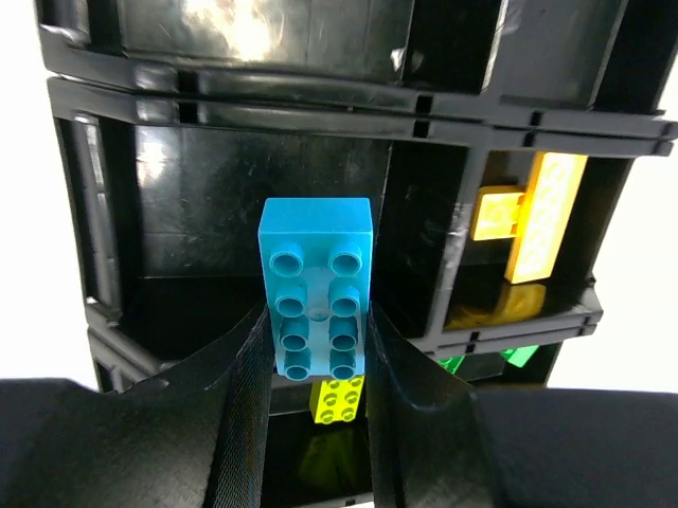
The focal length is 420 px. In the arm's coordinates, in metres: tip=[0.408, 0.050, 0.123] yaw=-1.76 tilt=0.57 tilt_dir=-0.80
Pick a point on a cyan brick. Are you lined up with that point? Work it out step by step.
Cyan brick: at (316, 286)
Where the gripper would land: (320, 305)
Offset right in the picture ≈ -0.007 m
Offset up in the picture ≈ 0.018 m
Picture right, in the arm's axes = (cos(yaw), sin(yaw)) = (cos(-1.76), sin(-1.76)) = (-0.188, -0.982)
Picture up, in the arm's axes = (-sin(yaw), cos(yaw)) = (0.982, -0.188)
Move = offset right × picture right + offset up × picture up = -0.007 × (-0.188, -0.982) + 0.018 × (0.982, -0.188) = (0.019, 0.003) m
New position = tip + move = (0.408, 0.050) + (0.019, 0.003) = (0.427, 0.053) m
Distance to move = √(0.019² + 0.003²) = 0.019 m
Lined up (within 0.02 m)? 0.019 < 0.02, so yes
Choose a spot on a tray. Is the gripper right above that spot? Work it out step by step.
Tray: at (212, 202)
Where the gripper would land: (320, 305)
Offset right in the picture ≈ -0.030 m
Offset up in the picture ≈ 0.011 m
Picture right, in the arm's axes = (cos(yaw), sin(yaw)) = (cos(-1.76), sin(-1.76)) = (-0.188, -0.982)
Picture up, in the arm's axes = (-sin(yaw), cos(yaw)) = (0.982, -0.188)
Move = offset right × picture right + offset up × picture up = -0.030 × (-0.188, -0.982) + 0.011 × (0.982, -0.188) = (0.016, 0.027) m
New position = tip + move = (0.408, 0.050) + (0.016, 0.027) = (0.424, 0.077) m
Distance to move = √(0.016² + 0.027²) = 0.031 m
Lined up (within 0.02 m)? 0.031 ≥ 0.02, so no
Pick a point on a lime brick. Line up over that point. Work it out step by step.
Lime brick: at (339, 399)
Where the gripper would land: (320, 305)
Offset right in the picture ≈ 0.038 m
Offset up in the picture ≈ -0.127 m
Picture right, in the arm's axes = (cos(yaw), sin(yaw)) = (cos(-1.76), sin(-1.76)) = (-0.188, -0.982)
Picture up, in the arm's axes = (-sin(yaw), cos(yaw)) = (0.982, -0.188)
Move = offset right × picture right + offset up × picture up = 0.038 × (-0.188, -0.982) + (-0.127) × (0.982, -0.188) = (-0.132, -0.013) m
New position = tip + move = (0.408, 0.050) + (-0.132, -0.013) = (0.276, 0.037) m
Distance to move = √((-0.132)² + (-0.013)²) = 0.133 m
Lined up to begin with (within 0.02 m)? 0.133 ≥ 0.02, so no
